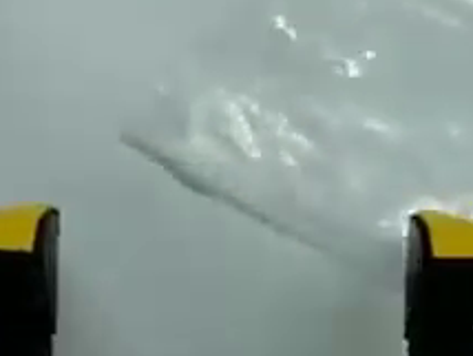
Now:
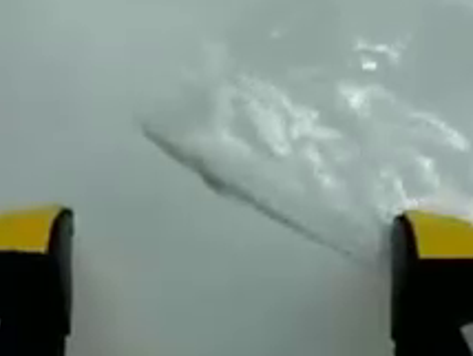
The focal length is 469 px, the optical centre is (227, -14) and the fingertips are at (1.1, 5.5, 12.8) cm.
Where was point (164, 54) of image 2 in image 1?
[144, 61]
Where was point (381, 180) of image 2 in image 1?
[355, 182]
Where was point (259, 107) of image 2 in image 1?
[233, 113]
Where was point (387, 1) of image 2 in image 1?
[361, 13]
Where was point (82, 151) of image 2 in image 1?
[63, 153]
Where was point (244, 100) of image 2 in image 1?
[219, 106]
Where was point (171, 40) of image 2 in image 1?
[151, 49]
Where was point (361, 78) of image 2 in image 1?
[332, 86]
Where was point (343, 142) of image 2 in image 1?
[315, 146]
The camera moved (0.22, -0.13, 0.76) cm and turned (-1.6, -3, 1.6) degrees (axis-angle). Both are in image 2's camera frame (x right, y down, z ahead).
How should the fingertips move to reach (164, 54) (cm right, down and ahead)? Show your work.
Match in image 1: (144, 61)
Lens distortion: small
With the camera's turn undone = (144, 61) rotated by (1.6, 3, -1.6) degrees = (171, 49)
Shift in x = 171 − 164 = 7 px, too small to triangulate
Estimated depth ≈ 17.6 cm
Right of the camera = (x − centre x) × depth / focal length = (164 − 227) × 17.6 / 469 = -2.4 cm
Down from the camera = (y − centre y) × depth / focal length = (54 − (-14)) × 17.6 / 469 = 2.6 cm
Offset = (right, down, depth) − fingertips = (-2.4, 2.6, 17.6) − (1.1, 5.5, 12.8) = (-3.5, -2.9, 4.8) cm
Is that point where the fingertips would close? no
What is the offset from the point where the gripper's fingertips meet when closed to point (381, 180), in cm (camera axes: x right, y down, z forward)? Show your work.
Match in image 1: (355, 182)
Lens distortion: too large to triangulate
Estimated depth ≈ 13.2 cm
Right of the camera ≈ 4.8 cm
Down from the camera ≈ 6.1 cm
Offset = (right, down, depth) − fingertips = (4.8, 6.1, 13.2) − (1.1, 5.5, 12.8) = (3.7, 0.6, 0.4) cm
Is that point where the fingertips would close? maybe
